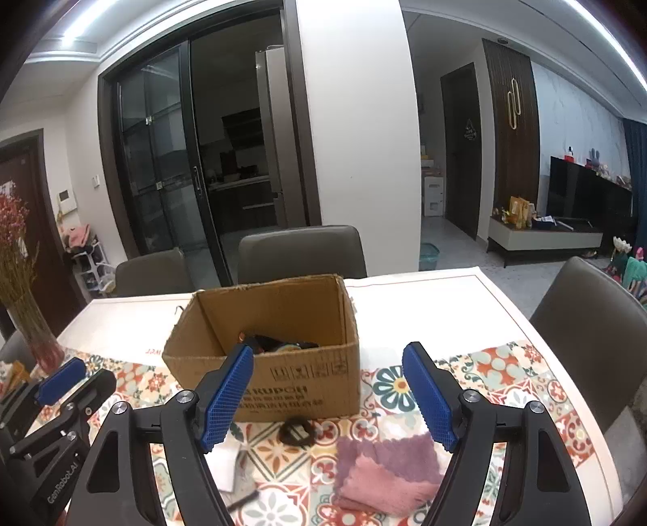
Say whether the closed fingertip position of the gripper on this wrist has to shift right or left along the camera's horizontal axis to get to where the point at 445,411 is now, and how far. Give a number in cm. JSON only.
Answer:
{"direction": "right", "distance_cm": 3.8}

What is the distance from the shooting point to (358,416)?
0.315m

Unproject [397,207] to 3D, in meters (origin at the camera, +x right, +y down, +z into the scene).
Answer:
(0.406, -0.413, 1.369)

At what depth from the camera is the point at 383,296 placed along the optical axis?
22.25 inches

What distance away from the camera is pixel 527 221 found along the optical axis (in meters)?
1.768

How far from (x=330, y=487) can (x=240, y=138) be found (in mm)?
3762

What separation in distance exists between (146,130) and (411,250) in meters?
2.007

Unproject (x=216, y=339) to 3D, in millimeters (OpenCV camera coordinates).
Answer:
(-195, 107, 401)

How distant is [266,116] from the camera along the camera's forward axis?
1321 millimetres

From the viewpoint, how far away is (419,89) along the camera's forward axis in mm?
2732

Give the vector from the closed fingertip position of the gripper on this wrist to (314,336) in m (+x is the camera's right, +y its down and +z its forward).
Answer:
(-0.023, 0.060, 0.287)

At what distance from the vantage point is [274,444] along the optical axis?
0.282 m

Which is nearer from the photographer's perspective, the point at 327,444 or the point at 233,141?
the point at 327,444

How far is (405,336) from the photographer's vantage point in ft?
1.465

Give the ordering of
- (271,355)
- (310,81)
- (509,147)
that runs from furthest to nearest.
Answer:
(509,147) > (310,81) > (271,355)

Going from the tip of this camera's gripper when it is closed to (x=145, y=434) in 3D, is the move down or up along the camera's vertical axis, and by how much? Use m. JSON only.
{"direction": "down", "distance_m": 0.017}

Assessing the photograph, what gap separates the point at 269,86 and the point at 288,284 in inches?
58.90

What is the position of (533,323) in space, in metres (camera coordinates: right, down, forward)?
(0.544, 0.116, 0.484)

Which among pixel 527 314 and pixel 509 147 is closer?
pixel 527 314

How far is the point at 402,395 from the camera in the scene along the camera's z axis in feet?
1.096

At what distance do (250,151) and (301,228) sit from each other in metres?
3.203

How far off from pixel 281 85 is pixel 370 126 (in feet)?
2.040

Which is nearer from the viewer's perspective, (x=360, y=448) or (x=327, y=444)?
(x=360, y=448)

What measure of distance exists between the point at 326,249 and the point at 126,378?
617mm

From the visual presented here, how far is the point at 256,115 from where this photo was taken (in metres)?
2.800

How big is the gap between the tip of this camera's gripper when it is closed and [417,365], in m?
0.050

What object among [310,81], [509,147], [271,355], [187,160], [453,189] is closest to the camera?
[271,355]
